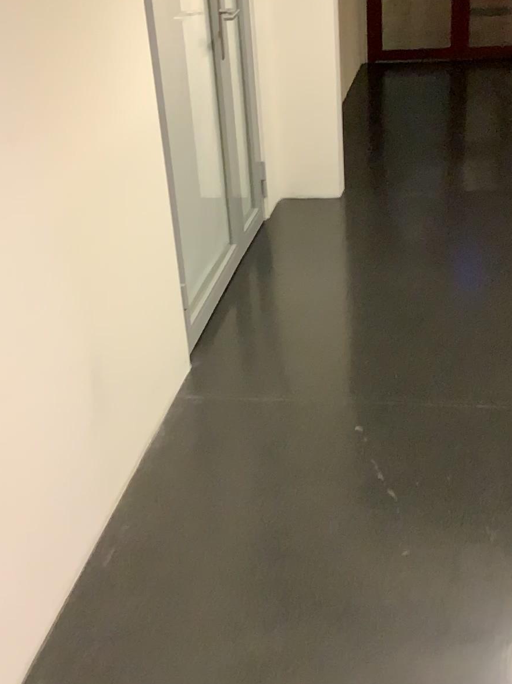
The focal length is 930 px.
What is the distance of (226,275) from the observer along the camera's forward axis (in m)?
3.88

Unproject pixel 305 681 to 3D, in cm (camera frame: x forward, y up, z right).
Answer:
(197, -71, 10)

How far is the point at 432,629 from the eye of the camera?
2.07 metres

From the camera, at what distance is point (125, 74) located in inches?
101

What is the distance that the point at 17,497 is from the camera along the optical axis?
6.59 feet

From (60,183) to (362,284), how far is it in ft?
5.88

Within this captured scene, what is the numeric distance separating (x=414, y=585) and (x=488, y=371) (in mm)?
1057

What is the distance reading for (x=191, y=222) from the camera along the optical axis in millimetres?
3442

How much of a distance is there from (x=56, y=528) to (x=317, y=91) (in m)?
2.93

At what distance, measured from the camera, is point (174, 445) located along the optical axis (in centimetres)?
280

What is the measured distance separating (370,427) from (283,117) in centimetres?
218

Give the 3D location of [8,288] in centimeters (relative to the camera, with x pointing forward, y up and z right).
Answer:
(193, 11, -51)

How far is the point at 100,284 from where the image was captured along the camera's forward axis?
8.07ft

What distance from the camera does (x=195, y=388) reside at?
308 centimetres

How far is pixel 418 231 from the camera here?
4191mm

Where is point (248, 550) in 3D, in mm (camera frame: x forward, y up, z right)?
(2355, -519, -18)
